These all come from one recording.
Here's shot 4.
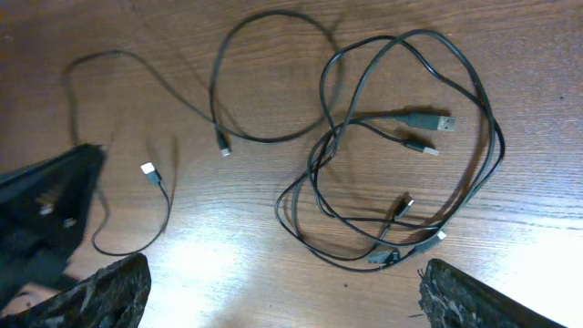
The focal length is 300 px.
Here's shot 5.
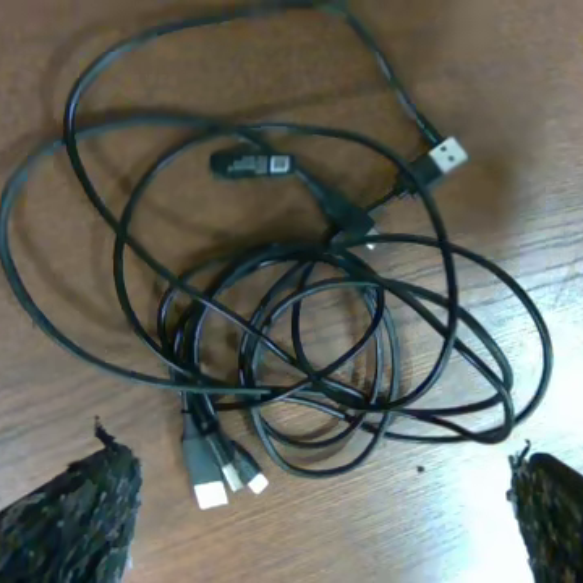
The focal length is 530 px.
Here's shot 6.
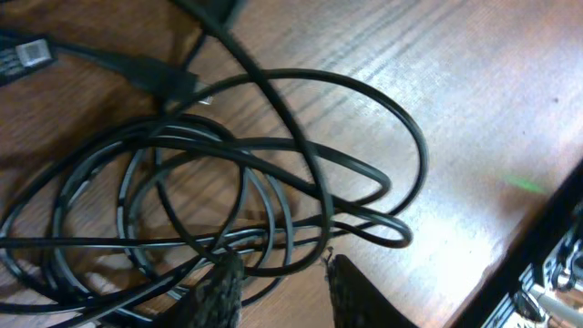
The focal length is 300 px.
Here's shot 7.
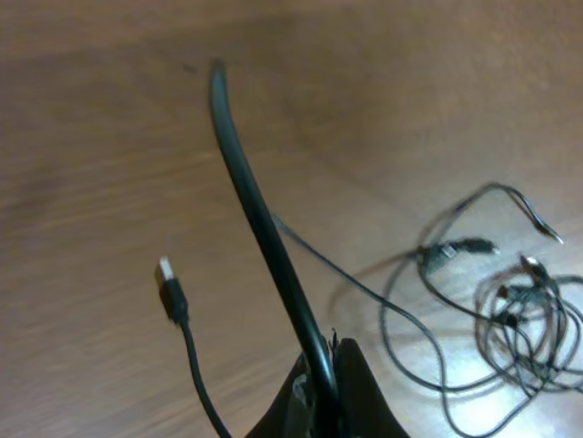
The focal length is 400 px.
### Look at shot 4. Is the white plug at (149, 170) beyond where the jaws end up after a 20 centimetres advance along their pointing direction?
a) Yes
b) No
a

